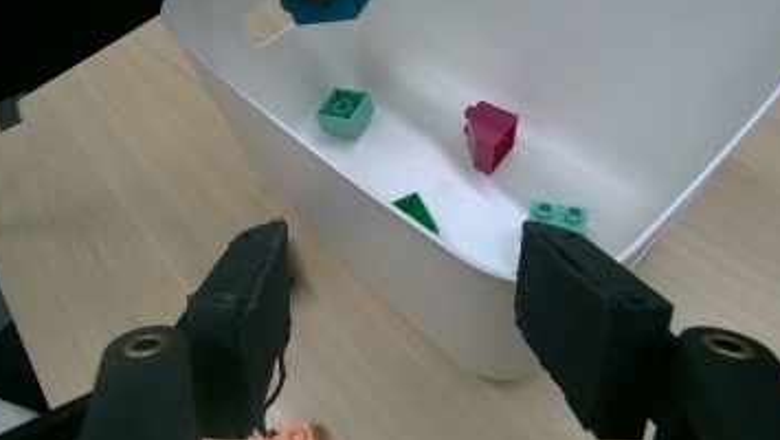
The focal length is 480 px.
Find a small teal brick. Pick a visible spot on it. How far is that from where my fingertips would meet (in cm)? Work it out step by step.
Where the fingertips would meet: pixel (399, 252), depth ≈ 11.2 cm
Small teal brick: pixel (343, 113), depth ≈ 36.1 cm
Ahead = object depth - fingertip depth = 36.1 - 11.2 = 24.9 cm
Right of the fingertips ≈ -2.2 cm
Down from the fingertips ≈ -9.0 cm
Distance = sqrt(ahead^2 + right^2 + down^2) = sqrt(24.9^2 + (-2.2)^2 + (-9.0)^2) = 26.6 cm
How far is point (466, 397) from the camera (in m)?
0.263
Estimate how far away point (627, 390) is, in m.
0.070
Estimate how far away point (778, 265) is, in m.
0.275
